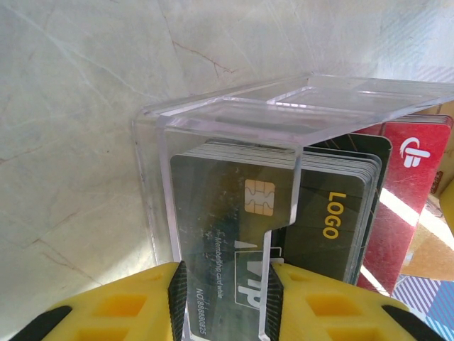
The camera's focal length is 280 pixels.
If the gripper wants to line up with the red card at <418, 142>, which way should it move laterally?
Right.
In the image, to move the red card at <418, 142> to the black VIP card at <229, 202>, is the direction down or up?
Down.
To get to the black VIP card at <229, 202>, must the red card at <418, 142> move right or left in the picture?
Left.
